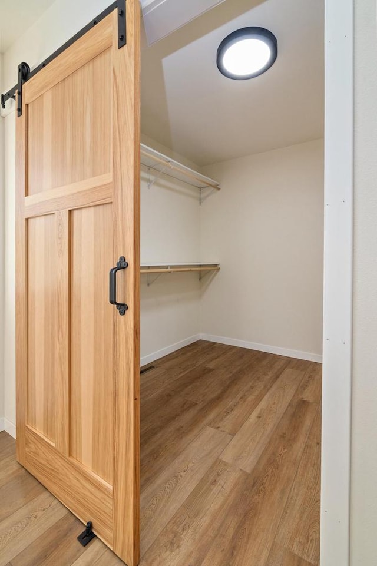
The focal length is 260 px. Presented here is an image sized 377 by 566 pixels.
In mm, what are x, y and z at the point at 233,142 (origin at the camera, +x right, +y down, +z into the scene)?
(539, -1685, 3104)

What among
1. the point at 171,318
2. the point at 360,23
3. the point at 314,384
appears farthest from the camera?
the point at 171,318

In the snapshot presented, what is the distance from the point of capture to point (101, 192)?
1.06 metres

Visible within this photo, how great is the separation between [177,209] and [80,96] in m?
2.33

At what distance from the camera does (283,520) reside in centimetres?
121

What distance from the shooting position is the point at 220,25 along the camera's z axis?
156 centimetres

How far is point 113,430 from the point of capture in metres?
1.05

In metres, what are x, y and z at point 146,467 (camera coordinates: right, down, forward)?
(-0.24, 1.08, 1.52)

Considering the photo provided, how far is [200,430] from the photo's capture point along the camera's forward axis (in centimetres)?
185

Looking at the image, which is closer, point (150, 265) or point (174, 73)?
point (174, 73)

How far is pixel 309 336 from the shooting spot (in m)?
3.16

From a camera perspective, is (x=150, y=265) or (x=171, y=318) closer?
(x=150, y=265)

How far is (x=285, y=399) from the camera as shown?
2.28 metres

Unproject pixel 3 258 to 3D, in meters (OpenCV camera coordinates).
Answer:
(-1.27, -0.17, 1.78)

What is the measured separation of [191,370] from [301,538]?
1.80 metres

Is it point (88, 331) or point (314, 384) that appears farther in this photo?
point (314, 384)

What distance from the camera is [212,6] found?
112 centimetres

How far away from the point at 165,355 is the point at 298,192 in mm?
2615

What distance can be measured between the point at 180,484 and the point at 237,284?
8.59 feet

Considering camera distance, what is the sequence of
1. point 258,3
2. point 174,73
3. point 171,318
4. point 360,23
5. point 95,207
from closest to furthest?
point 360,23 < point 95,207 < point 258,3 < point 174,73 < point 171,318

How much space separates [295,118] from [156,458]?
3.15m

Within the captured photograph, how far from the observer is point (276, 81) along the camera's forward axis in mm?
2025

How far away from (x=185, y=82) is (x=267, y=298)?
2.51 metres
